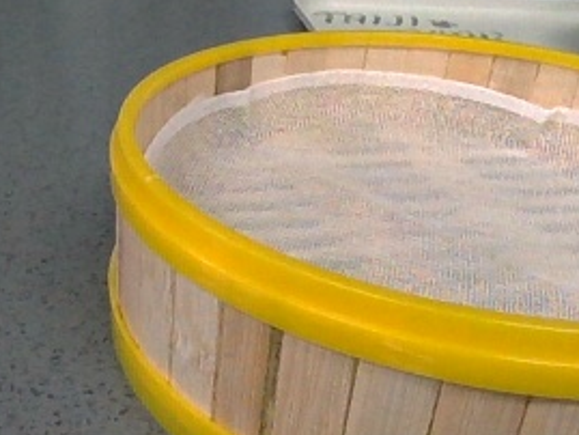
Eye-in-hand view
Q: camera to the spot at [405, 326] distance pls
A: ~17.6 cm
Q: The spot at [179, 7] closer than the spot at [474, 371]? (yes/no)
A: no
Q: the depth at the spot at [179, 281]?
A: ~20.4 cm
Q: distance camera the spot at [375, 341]
A: ~17.7 cm
Q: How far away does the spot at [341, 311] sit from the point where this was shot?
A: ~17.9 cm
Q: I'd like the distance from the camera to the spot at [575, 405].
A: ~17.7 cm
Q: Taking depth into account, what's the distance between the spot at [575, 405] and the spot at [474, 371]?
A: ~2.2 cm
